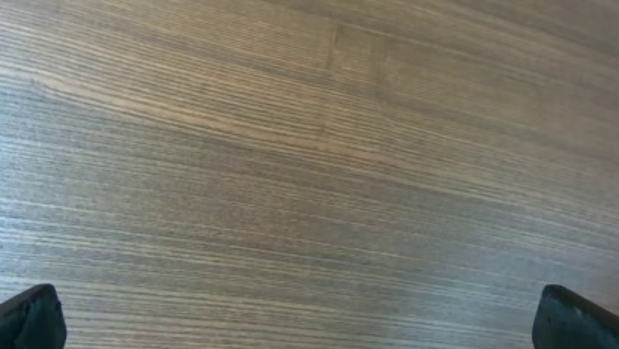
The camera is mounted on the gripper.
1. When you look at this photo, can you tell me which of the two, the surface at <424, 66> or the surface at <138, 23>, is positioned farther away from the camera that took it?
The surface at <424, 66>.
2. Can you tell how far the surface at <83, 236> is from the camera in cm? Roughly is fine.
24 cm.
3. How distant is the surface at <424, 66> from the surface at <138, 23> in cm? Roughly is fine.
19 cm.
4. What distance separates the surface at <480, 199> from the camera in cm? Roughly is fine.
32 cm.
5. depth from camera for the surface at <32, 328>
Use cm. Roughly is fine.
9 cm.
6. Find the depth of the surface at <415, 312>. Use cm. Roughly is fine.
29 cm.
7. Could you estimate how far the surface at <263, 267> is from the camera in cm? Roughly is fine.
27 cm.
